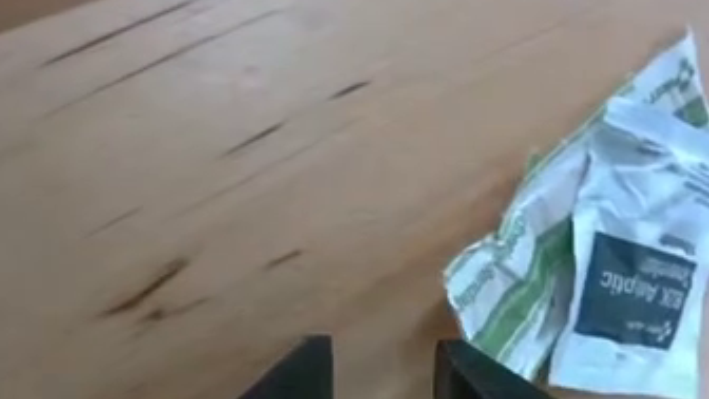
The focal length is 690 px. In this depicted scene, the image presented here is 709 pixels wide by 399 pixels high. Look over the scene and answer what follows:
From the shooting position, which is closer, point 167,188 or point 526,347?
point 167,188

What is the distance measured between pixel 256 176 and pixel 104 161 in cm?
2.2

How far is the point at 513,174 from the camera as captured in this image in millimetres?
131

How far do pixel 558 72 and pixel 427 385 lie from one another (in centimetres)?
6.4

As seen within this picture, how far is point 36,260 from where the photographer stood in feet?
0.279

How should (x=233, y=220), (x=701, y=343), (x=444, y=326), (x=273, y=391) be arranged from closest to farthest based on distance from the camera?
1. (x=273, y=391)
2. (x=233, y=220)
3. (x=444, y=326)
4. (x=701, y=343)

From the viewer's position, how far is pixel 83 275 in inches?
3.49

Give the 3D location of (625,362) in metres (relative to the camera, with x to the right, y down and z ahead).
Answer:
(0.058, 0.035, 0.148)

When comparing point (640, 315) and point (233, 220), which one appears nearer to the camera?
point (233, 220)

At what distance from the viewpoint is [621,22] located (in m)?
0.142

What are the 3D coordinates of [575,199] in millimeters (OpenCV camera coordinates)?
(43, 0, 136)

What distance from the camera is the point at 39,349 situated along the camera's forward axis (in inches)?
3.40

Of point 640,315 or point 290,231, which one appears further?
point 640,315

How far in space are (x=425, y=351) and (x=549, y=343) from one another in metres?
0.029

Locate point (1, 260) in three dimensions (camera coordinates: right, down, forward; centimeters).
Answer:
(-4.4, 0.8, 8.3)

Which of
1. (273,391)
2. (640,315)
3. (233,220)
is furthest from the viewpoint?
(640,315)

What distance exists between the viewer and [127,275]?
92mm

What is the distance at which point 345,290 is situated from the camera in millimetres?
112

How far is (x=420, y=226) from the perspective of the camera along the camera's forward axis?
0.120 metres

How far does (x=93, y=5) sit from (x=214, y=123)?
22 millimetres

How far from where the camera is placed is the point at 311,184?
10.6 centimetres

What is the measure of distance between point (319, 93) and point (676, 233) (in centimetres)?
9.0
